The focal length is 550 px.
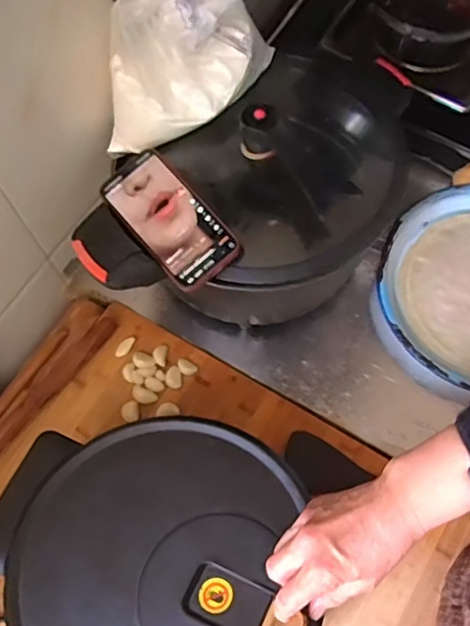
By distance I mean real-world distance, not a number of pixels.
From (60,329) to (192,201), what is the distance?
262mm

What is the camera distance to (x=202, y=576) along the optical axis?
475mm

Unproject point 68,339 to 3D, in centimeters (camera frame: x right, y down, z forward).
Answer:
(-20.7, 4.0, 71.7)

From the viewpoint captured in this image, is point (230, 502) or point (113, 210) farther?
point (113, 210)

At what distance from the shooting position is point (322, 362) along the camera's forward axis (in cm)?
69.3

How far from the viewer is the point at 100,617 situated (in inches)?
18.08

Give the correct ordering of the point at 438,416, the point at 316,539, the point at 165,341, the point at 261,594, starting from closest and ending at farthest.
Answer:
the point at 316,539 → the point at 261,594 → the point at 438,416 → the point at 165,341

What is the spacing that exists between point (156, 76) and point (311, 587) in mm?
510

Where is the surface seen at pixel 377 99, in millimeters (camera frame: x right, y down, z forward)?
(179, -256, 704)

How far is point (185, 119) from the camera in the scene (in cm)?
62.3

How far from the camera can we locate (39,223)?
26.30 inches

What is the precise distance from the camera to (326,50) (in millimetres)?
797

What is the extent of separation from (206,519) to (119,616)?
11.2 cm

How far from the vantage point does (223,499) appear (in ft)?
1.642

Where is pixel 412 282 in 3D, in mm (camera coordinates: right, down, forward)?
(242, -37, 733)

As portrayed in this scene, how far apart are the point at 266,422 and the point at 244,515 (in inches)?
6.99

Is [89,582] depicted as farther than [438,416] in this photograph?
No

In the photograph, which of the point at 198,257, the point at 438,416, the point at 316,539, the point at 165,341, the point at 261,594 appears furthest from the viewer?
the point at 165,341

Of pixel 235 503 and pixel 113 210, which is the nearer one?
pixel 235 503

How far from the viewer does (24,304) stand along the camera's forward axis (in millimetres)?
704

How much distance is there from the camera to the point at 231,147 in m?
0.685

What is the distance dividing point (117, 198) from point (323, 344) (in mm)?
299

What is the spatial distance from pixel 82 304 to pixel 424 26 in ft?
1.824
